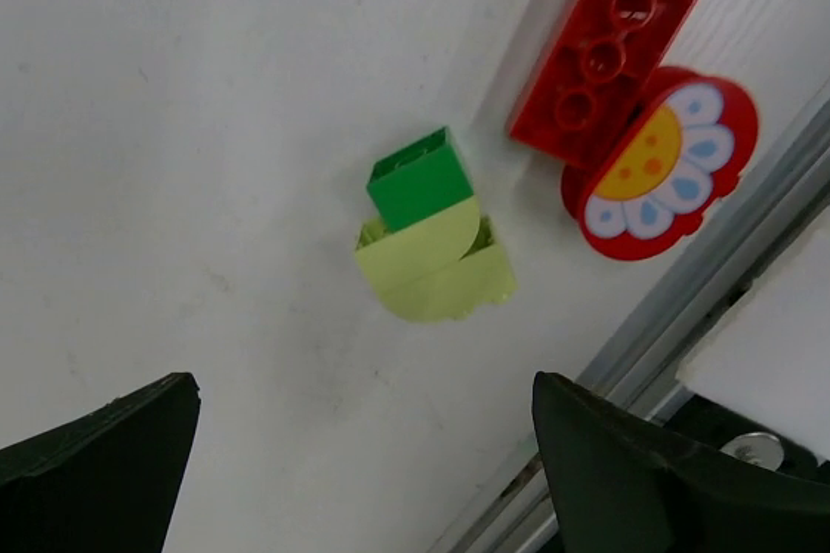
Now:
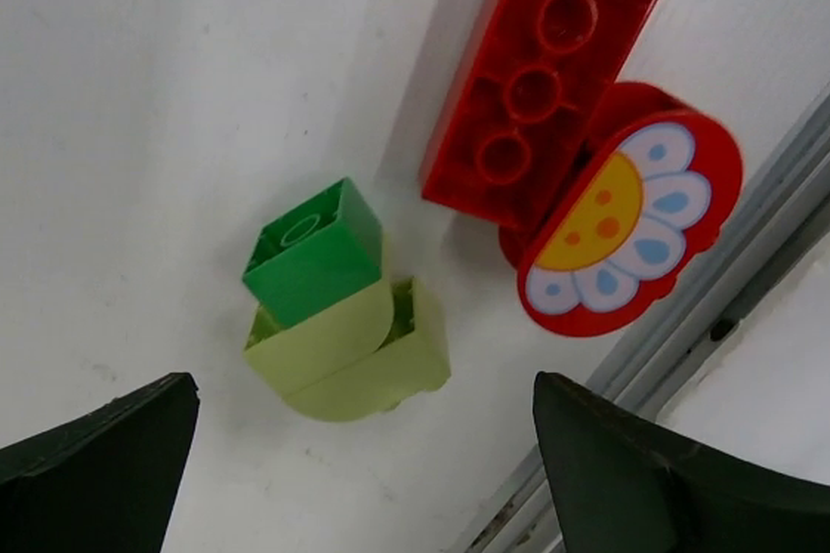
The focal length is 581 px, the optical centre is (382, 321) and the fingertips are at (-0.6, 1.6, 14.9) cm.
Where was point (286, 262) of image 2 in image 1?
[398, 177]
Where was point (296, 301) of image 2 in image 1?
[402, 209]
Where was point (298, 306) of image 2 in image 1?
[403, 214]
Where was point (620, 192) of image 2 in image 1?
[664, 138]
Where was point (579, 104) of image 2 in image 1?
[636, 72]
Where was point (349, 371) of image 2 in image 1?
[436, 276]
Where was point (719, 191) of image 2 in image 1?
[740, 142]
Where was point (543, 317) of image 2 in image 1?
[596, 239]
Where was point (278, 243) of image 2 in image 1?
[393, 166]
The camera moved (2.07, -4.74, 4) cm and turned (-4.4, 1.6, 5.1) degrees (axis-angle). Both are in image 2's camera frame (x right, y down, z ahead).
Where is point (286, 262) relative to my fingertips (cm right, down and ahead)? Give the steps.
In image 1: (398, 177)
Lens distortion: small
Corrected for the turn = (398, 177) rotated by (4.4, -1.6, -5.1) degrees = (367, 129)
Parallax in y = 129 - 262 = -133 px
Pixels from centre = 129 - 321 = -192 px
Depth = (focal length · move down - pixels from centre · move ahead) / parallax = (581 · (-4.74) - (-192) · 4) / (-133) = (-2753.94 - (-768)) / (-133) = -1985.94 / (-133) = 14.9 cm
Right of the camera = (x - centre x) · depth / focal length = (286 - 382) · 14.9 / 581 = -2.5 cm
Down from the camera = (y - centre y) · depth / focal length = (262 - 321) · 14.9 / 581 = -1.5 cm
Offset = (right, down, depth) - fingertips = (-2.5, -1.5, 14.9) - (-0.6, 1.6, 14.9) = (-1.9, -3.1, 0.0) cm
Would closing now pinch that exact spot? no
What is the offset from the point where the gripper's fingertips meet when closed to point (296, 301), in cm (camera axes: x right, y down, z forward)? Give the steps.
In image 1: (402, 209)
Lens distortion: small
Corrected for the turn = (402, 209) rotated by (4.4, -1.6, -5.1) degrees = (374, 161)
Parallax in y = 161 - 301 = -140 px
Pixels from centre = 161 - 321 = -160 px
Depth = (focal length · move down - pixels from centre · move ahead) / parallax = (581 · (-4.74) - (-160) · 4) / (-140) = (-2753.94 - (-640)) / (-140) = -2113.94 / (-140) = 15.1 cm
Right of the camera = (x - centre x) · depth / focal length = (296 - 382) · 15.1 / 581 = -2.2 cm
Down from the camera = (y - centre y) · depth / focal length = (301 - 321) · 15.1 / 581 = -0.5 cm
Offset = (right, down, depth) - fingertips = (-2.2, -0.5, 15.1) - (-0.6, 1.6, 14.9) = (-1.6, -2.1, 0.2) cm
Would closing now pinch that exact spot? no
